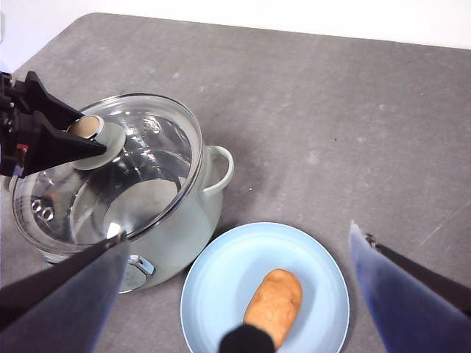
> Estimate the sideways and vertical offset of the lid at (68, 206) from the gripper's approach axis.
9.5 inches left, then 5.3 inches down.
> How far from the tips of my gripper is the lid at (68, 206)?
About 16.1 inches.
